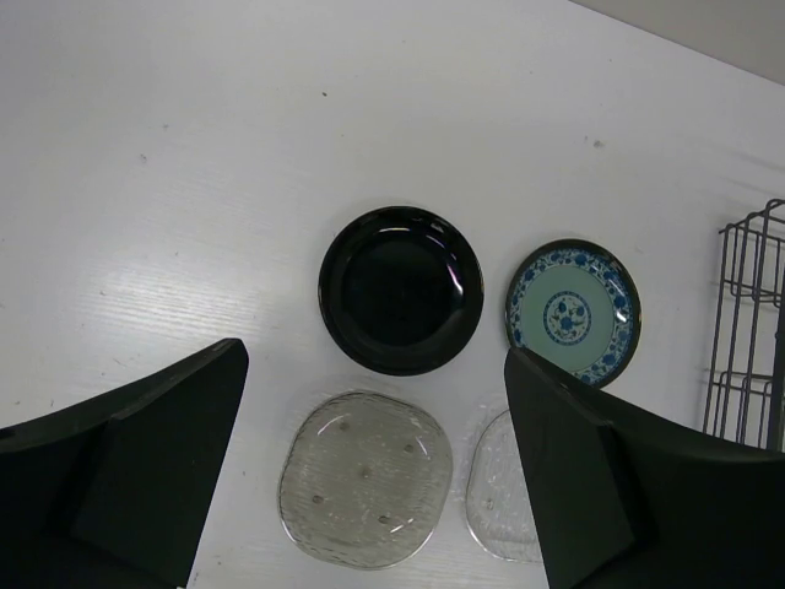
What distance is there between the dish rack near column 742, row 414 and the blue-green patterned plate near column 573, row 303 (centimetres)?
Approx. 24.1cm.

width check, the black plate near column 399, row 276 vs 6cm: is it wider
Yes.

I'd like the distance from the camera to the dish rack. (in centimetres)
Approx. 52.4cm.

